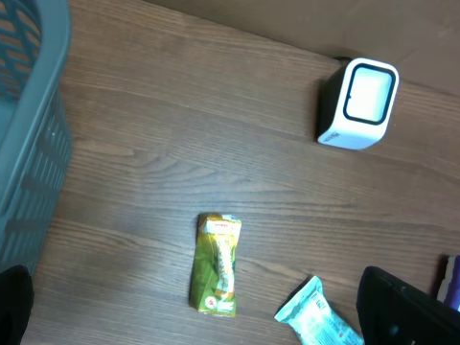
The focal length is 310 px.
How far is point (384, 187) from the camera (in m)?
0.53
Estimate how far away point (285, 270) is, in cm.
47.6
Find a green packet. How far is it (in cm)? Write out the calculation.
Position in the image: (213, 279)
Opposite edges: (212, 313), (218, 215)
Span in the image = √((218 - 212)² + (313 - 215)²) = 98 px
True span ≈ 13.0 cm
Depth = focal length × true span / span in the image = 310 × 13.0 / 98 = 41.1 cm
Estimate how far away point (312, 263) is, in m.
0.48
